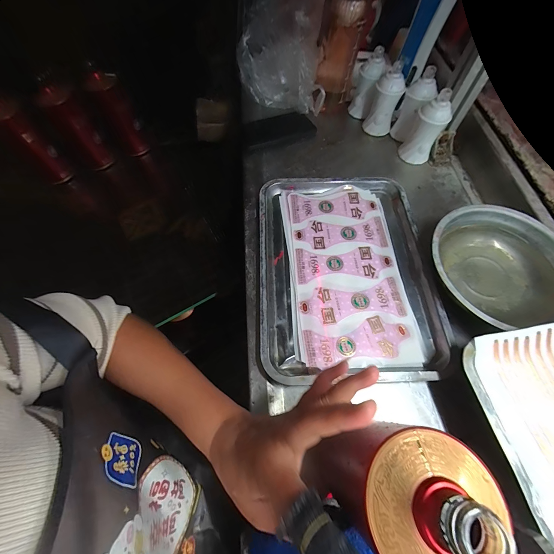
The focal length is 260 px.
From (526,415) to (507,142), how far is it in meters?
0.496

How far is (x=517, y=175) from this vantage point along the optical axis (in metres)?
0.458

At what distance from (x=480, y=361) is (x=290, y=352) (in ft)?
0.717

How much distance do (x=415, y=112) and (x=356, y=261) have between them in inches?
12.90

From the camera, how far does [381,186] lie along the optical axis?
1.560ft

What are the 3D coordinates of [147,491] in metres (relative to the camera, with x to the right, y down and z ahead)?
(-0.112, 0.185, 0.225)

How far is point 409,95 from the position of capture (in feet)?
1.651

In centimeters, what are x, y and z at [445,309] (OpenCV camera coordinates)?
(23.5, 4.5, 36.5)

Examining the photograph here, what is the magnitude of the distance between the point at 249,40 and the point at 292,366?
66.6 centimetres

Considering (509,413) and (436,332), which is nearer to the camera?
(509,413)

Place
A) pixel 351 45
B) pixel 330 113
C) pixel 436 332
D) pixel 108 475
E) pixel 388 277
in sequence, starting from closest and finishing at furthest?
pixel 108 475, pixel 436 332, pixel 388 277, pixel 351 45, pixel 330 113

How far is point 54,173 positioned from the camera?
0.736 meters

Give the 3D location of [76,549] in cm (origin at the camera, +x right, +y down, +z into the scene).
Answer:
(-11.8, 16.0, 15.3)

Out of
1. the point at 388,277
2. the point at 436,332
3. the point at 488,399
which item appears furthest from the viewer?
the point at 388,277

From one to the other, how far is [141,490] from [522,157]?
74.7cm

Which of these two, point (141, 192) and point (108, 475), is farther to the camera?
point (141, 192)

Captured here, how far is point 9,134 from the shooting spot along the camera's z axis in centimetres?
61.9

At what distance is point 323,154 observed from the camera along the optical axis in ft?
1.799

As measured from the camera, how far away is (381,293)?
0.391 metres

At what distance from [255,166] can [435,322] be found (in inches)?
16.39

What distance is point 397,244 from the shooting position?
16.76 inches

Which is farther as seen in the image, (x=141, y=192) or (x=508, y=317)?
(x=141, y=192)

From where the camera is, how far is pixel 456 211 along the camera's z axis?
15.69 inches
